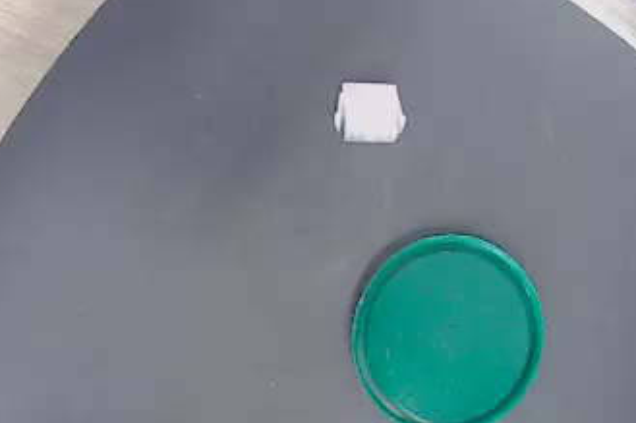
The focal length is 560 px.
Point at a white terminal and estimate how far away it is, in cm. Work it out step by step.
Pixel: (368, 114)
Endpoints: (335, 111), (404, 114)
Size in pixels = √((404 − 335)² + (114 − 111)²) = 69 px
True size ≈ 3.1 cm
Distance = focal length × true size / size in pixels = 560 × 3.1 / 69 = 25.2 cm
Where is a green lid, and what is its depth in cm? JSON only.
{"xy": [445, 335], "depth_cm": 21.7}
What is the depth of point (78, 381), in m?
0.197
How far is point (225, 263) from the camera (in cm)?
22.1
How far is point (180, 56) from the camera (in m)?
0.252
